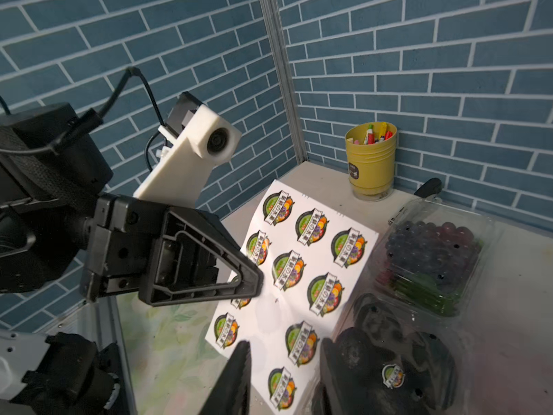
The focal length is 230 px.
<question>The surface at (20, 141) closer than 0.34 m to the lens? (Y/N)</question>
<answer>Y</answer>
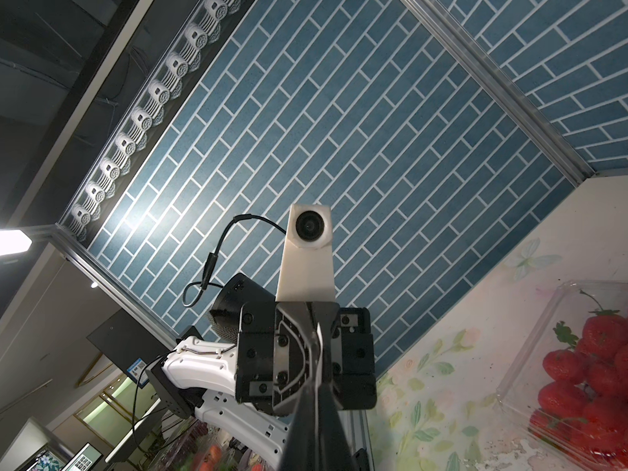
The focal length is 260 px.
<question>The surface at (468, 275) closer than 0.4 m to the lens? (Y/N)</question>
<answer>N</answer>
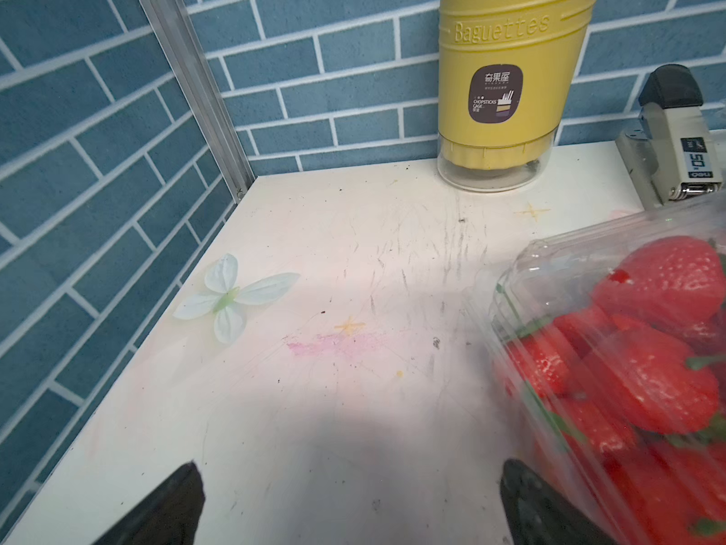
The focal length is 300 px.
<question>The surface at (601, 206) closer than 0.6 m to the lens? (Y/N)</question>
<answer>Y</answer>
